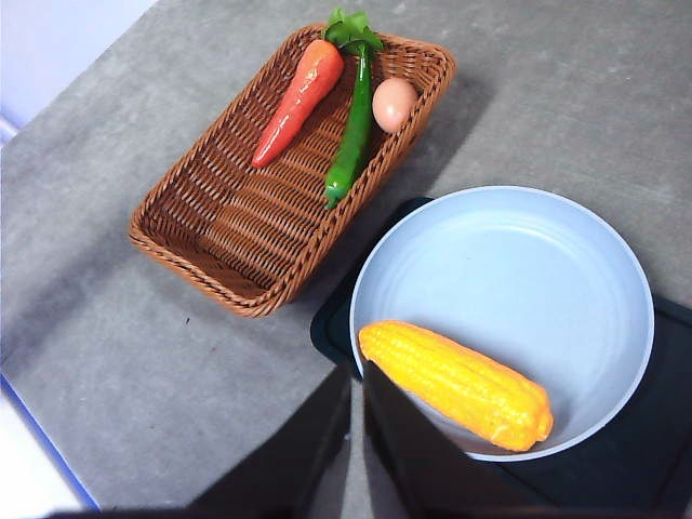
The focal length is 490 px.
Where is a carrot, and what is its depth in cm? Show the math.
Position in the image: (320, 65)
Endpoints: (274, 157), (332, 44)
Size in the image = √((332 - 274)² + (157 - 44)²) = 127 px
Real size ≈ 12.2 cm
Depth = focal length · real size / size in the image = 490 · 12.2 / 127 = 47.1 cm
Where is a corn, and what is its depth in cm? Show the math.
Position in the image: (477, 391)
Endpoints: (362, 328), (549, 432)
Size in the image = √((549 - 362)² + (432 - 328)²) = 214 px
Real size ≈ 13.4 cm
Depth = focal length · real size / size in the image = 490 · 13.4 / 214 = 30.7 cm
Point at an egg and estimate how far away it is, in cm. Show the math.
Position in the image: (395, 96)
Endpoints: (379, 127), (404, 79)
Size in the image = √((404 - 379)² + (127 - 79)²) = 54 px
Real size ≈ 5.1 cm
Depth = focal length · real size / size in the image = 490 · 5.1 / 54 = 46.3 cm
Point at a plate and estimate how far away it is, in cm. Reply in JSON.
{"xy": [513, 270], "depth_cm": 36.9}
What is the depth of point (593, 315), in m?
0.333
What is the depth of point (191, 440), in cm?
38.6
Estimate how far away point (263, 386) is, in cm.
39.2
